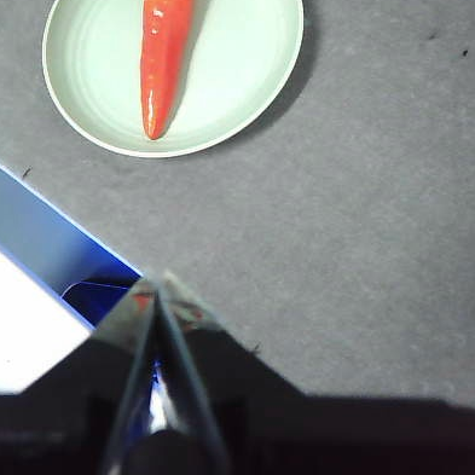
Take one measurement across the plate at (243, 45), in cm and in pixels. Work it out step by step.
True size ~ 19.7 cm
Opposite edges: (46, 79), (301, 5)
Size in pixels = sqrt((301 - 46)**2 + (79 - 5)**2) = 266 px
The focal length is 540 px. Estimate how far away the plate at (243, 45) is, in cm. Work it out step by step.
Depth = focal length * true size / size in pixels = 540 * 19.7 / 266 = 40.0 cm
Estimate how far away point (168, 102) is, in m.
0.405
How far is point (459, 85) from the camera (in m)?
0.369
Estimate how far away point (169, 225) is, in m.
0.393
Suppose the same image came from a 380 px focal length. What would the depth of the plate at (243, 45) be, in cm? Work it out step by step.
Depth = focal length * true size / size in pixels = 380 * 19.7 / 266 = 28.1 cm
